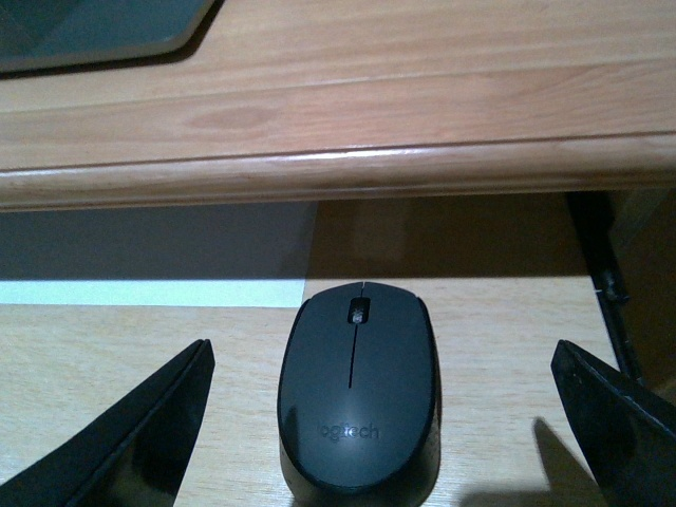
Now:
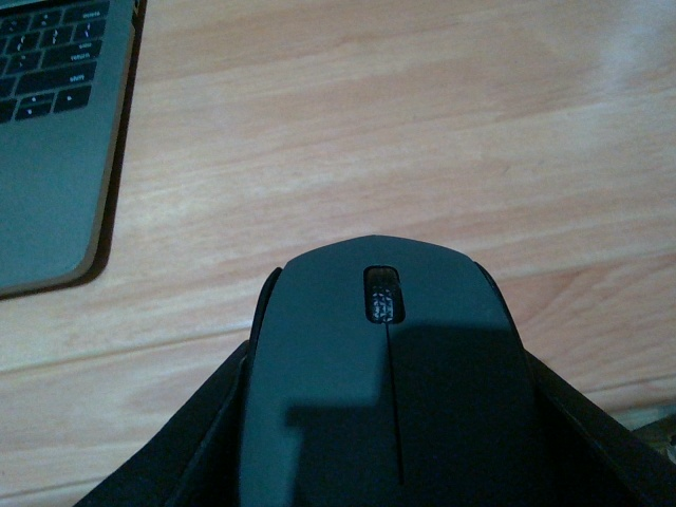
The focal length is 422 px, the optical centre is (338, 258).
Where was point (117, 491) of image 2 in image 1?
on the gripper
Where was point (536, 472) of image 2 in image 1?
on the gripper
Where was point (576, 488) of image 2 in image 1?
on the gripper
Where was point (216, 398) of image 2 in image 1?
on the gripper
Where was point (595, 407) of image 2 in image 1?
on the gripper
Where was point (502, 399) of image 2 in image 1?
on the gripper
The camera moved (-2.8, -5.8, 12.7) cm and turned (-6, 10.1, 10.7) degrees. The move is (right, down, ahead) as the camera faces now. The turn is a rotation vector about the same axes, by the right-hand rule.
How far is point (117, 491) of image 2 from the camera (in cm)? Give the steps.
In image 1: it moves with the camera, so can't triangulate
Depth by eye ≈ 5.8 cm
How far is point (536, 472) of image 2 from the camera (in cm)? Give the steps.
In image 1: it moves with the camera, so can't triangulate
Depth by eye ≈ 6.9 cm
